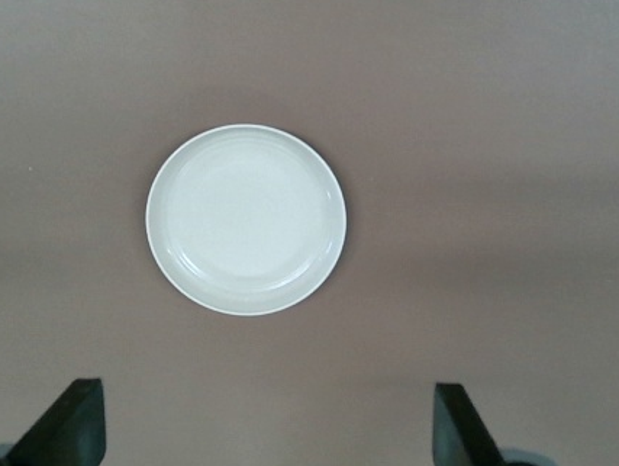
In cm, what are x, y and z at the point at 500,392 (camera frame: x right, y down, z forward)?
(21.7, 18.0, 64.9)

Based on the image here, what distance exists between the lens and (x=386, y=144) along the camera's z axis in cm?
56.5

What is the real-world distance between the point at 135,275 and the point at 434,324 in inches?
12.89

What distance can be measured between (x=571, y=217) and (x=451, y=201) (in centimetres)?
13.1

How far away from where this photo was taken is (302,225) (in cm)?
58.4

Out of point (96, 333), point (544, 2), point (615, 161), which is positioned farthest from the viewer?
point (96, 333)

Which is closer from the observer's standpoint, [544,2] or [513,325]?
[544,2]

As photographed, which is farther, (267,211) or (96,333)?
(96,333)

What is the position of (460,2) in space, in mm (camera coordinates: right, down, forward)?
(145, -222, 524)

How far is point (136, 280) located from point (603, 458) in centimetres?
57.6

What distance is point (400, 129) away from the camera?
1.839 feet

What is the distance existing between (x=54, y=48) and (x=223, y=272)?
0.278 m

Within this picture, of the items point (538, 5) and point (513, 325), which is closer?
point (538, 5)

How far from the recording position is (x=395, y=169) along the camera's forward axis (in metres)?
0.573

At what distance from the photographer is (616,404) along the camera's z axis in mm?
656

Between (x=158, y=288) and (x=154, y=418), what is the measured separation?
160mm

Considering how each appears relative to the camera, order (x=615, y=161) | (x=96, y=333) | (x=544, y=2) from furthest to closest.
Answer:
(x=96, y=333), (x=615, y=161), (x=544, y=2)

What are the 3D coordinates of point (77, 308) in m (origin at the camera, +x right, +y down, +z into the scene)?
(-0.250, 0.081, 0.611)

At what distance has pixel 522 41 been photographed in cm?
53.6

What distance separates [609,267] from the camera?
609 mm

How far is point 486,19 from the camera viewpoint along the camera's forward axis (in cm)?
52.9

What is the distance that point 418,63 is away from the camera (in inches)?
21.29

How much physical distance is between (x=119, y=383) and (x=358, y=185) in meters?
0.347
